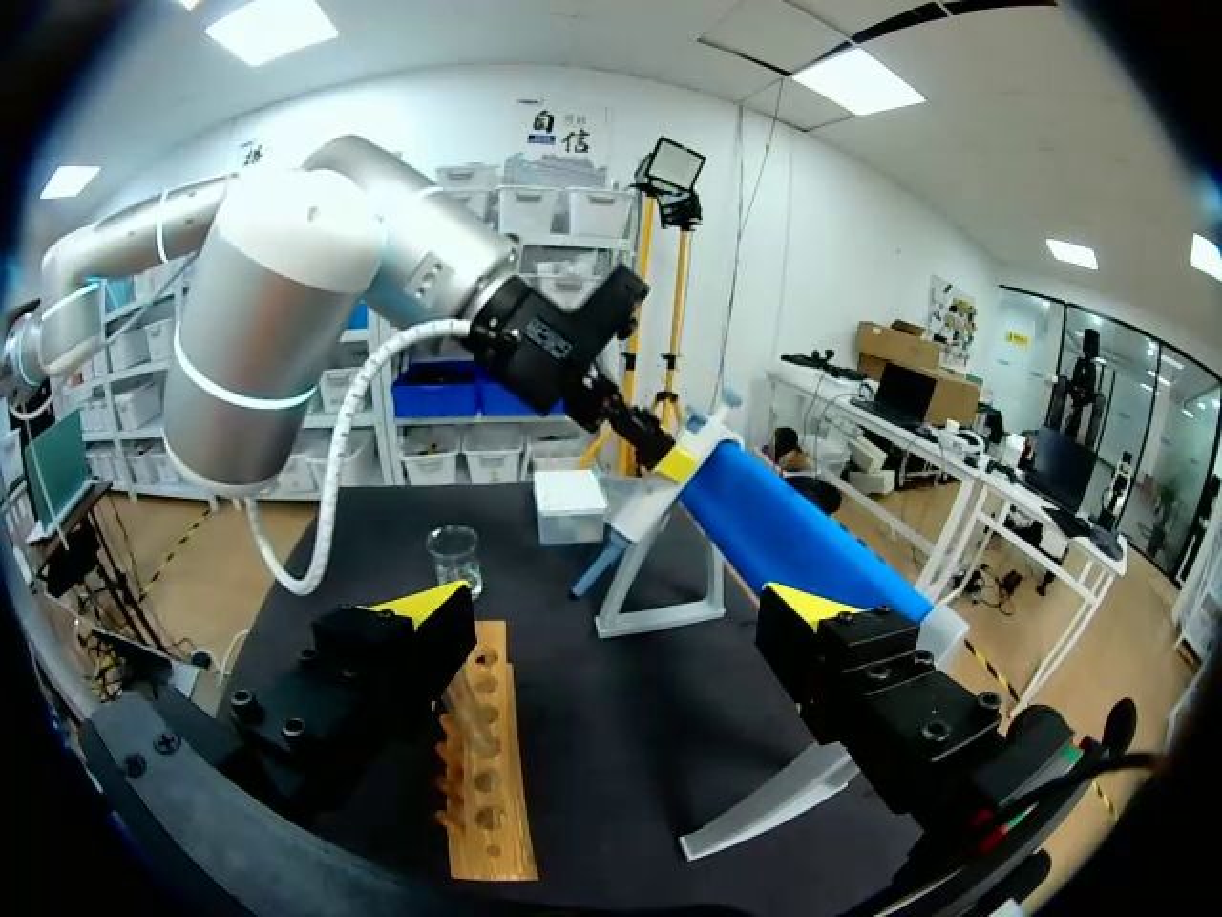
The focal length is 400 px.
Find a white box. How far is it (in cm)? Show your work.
Pixel: (569, 501)
Edges: (537, 509), (605, 504)
Apparent size = √((605 − 537)² + (509 − 504)²) = 68 px
Actual size ≈ 10.3 cm
Depth = focal length × actual size ÷ apparent size = 400 × 10.3 ÷ 68 = 60.6 cm
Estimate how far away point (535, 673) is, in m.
0.380
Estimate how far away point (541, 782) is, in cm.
25.9
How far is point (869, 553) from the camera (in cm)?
17.5
